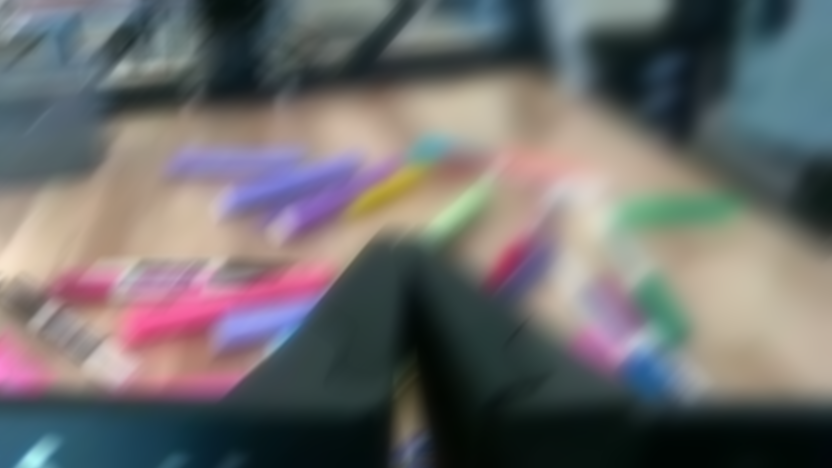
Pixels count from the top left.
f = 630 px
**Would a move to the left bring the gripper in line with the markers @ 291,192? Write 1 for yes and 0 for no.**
1

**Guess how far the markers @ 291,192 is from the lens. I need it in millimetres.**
507 millimetres

